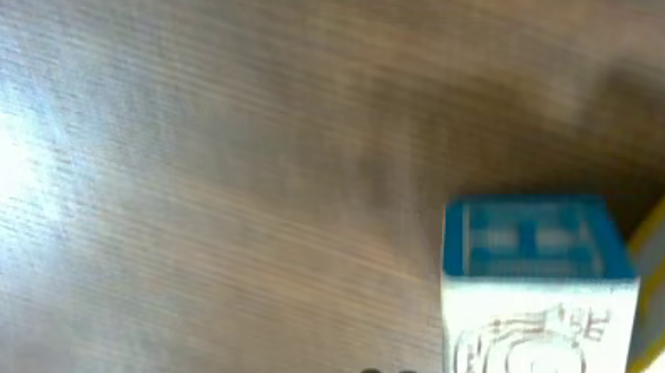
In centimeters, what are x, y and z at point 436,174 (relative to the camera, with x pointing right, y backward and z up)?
(2.1, -10.7, 0.2)

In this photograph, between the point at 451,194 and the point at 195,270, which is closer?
the point at 451,194

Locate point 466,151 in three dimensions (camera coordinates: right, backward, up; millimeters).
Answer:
(26, -104, 7)

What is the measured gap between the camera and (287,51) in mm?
103

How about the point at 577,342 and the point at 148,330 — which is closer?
the point at 577,342

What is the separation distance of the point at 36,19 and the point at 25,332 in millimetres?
86

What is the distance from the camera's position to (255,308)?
0.434 feet

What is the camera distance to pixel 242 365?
14.1cm

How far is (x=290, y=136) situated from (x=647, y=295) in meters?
0.07

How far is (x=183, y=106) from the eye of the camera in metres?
0.11

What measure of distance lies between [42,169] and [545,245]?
0.11m

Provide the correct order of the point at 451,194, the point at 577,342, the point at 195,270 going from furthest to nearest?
the point at 195,270, the point at 451,194, the point at 577,342

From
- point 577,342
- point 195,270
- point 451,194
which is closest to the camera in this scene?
point 577,342

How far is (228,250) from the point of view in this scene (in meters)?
0.13

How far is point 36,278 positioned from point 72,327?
0.052 feet

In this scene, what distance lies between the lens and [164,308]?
138mm

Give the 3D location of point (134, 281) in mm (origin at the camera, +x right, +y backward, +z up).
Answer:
(-47, -136, -23)

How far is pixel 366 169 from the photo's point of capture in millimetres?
110

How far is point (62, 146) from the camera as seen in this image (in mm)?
123

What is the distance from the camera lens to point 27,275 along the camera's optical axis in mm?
143

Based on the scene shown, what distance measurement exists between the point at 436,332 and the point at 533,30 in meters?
0.07

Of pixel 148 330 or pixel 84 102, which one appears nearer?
pixel 84 102

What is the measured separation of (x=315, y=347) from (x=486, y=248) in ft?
0.20
